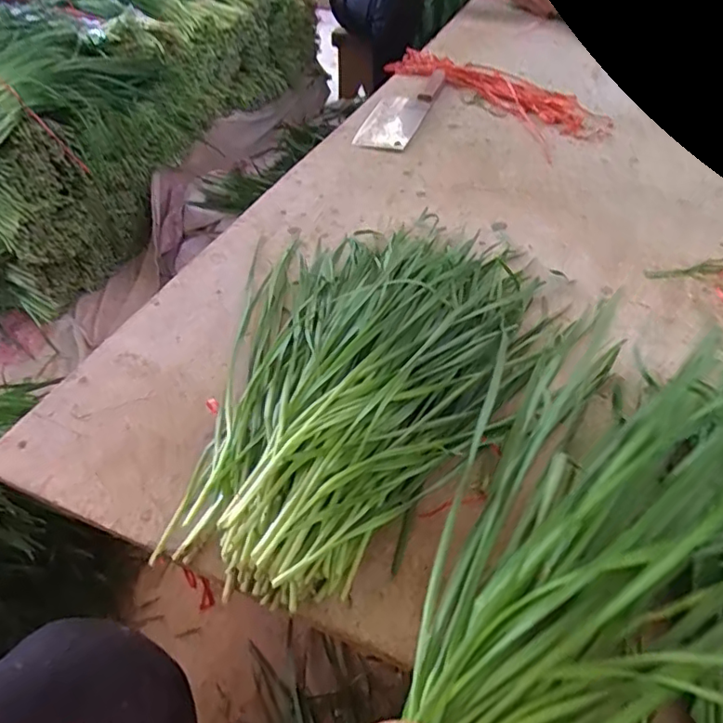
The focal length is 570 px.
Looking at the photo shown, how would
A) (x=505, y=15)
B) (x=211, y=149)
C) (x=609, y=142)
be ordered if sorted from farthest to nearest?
(x=211, y=149) > (x=505, y=15) > (x=609, y=142)

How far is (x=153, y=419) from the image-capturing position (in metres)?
0.518

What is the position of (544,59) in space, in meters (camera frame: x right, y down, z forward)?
(0.344, -0.567, 1.077)

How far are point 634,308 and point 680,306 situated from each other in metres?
0.050

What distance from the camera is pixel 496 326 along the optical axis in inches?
21.98

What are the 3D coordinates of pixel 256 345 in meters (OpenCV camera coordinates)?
(-0.104, -0.016, 0.564)

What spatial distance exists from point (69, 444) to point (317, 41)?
1.563 metres

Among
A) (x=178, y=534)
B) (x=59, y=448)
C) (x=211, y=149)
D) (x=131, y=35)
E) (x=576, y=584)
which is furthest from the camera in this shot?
(x=211, y=149)

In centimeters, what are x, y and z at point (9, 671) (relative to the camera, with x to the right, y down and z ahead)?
(-19.8, 17.4, 32.2)

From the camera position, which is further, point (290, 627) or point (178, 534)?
point (290, 627)

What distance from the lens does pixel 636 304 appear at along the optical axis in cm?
60.7

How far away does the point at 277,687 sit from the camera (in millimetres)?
691

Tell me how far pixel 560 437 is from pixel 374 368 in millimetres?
175

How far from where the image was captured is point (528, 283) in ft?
2.069

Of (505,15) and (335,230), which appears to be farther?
(505,15)

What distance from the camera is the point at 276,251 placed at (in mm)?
692

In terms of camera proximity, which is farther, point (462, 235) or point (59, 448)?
point (462, 235)

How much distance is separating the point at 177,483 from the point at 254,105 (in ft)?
4.062

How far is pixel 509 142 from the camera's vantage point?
872 millimetres

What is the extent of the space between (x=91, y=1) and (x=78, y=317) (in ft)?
2.095

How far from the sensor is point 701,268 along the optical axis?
2.125 ft

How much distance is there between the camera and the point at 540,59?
108.2 centimetres

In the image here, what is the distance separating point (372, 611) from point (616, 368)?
31.8cm
